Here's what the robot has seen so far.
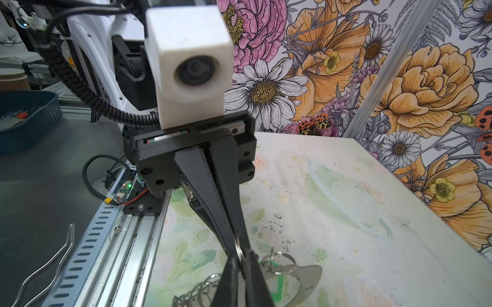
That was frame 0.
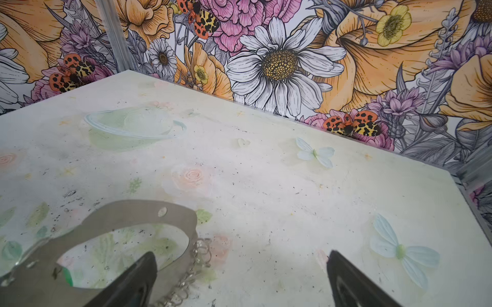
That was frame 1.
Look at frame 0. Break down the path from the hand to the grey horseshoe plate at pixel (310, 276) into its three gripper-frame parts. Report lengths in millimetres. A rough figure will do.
121 millimeters right, 221 millimeters down, 127 millimeters forward
